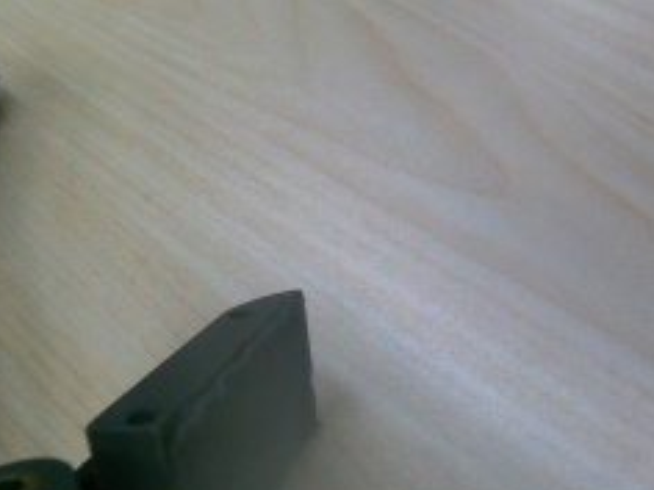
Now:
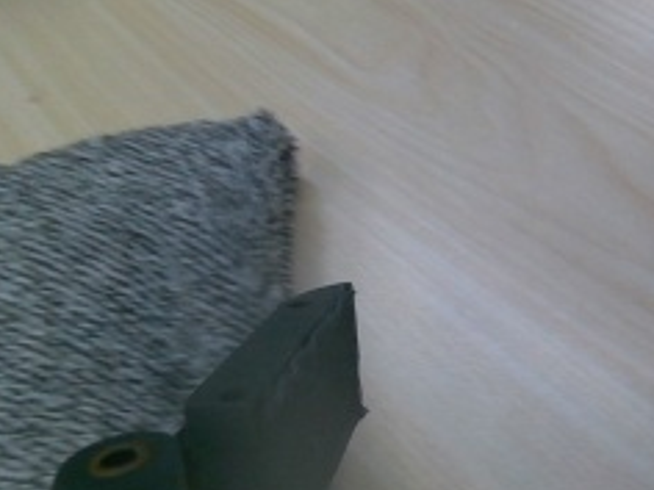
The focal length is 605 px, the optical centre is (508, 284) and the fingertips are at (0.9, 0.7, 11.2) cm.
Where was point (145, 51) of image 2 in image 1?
out of view
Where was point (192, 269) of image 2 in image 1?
out of view
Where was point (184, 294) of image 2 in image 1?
out of view
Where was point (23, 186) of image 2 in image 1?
out of view
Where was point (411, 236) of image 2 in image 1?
[141, 160]
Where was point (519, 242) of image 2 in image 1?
[274, 158]
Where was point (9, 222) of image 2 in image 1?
out of view
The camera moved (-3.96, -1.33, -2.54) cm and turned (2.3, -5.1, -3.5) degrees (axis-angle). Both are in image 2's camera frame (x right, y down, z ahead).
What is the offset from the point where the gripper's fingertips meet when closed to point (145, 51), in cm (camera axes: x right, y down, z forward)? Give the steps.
In image 1: out of view, so can't triangulate
Depth: about 21.2 cm
Right of the camera: about -12.9 cm
Down from the camera: about -8.3 cm
From the fingertips = (right, down, depth) - fingertips = (-12.9, -8.3, 21.2) - (0.9, 0.7, 11.2) = (-13.8, -9.0, 10.0) cm
Between the fingers? no
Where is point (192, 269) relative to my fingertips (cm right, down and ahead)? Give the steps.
In image 1: out of view, so can't triangulate
Depth: about 13.3 cm
Right of the camera = (x - centre x) * depth / focal length = (192 - 508) * 13.3 / 605 = -6.9 cm
Down from the camera = (y - centre y) * depth / focal length = (269 - 284) * 13.3 / 605 = -0.3 cm
From the fingertips = (right, down, depth) - fingertips = (-6.9, -0.3, 13.3) - (0.9, 0.7, 11.2) = (-7.8, -1.0, 2.1) cm
Between the fingers? no
